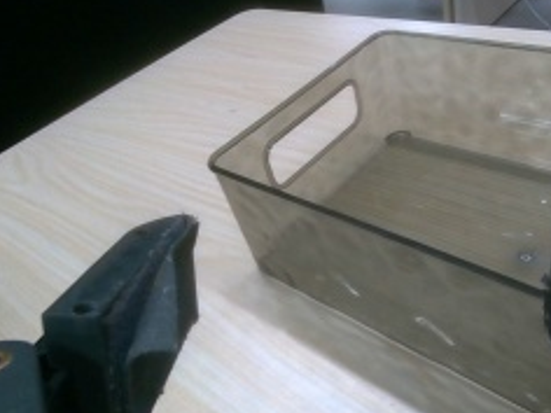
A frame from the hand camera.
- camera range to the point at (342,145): 32 cm
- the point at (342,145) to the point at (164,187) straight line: 15 cm
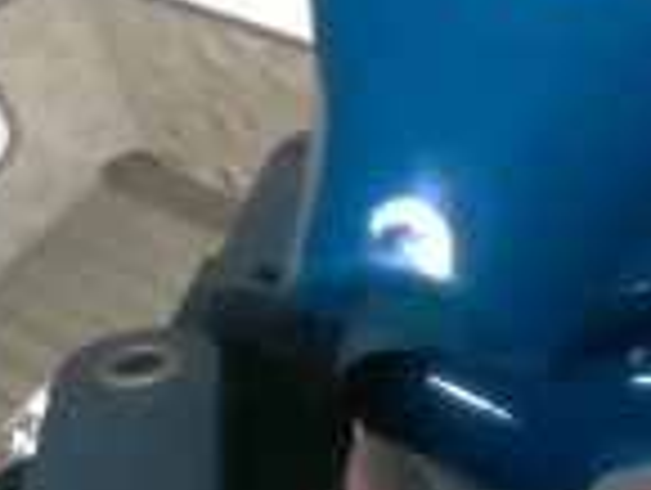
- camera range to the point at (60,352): 30 cm
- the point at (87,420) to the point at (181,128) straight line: 26 cm
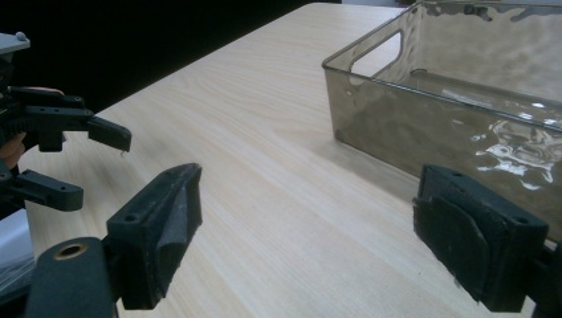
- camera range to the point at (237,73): 44 cm
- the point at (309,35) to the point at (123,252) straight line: 49 cm
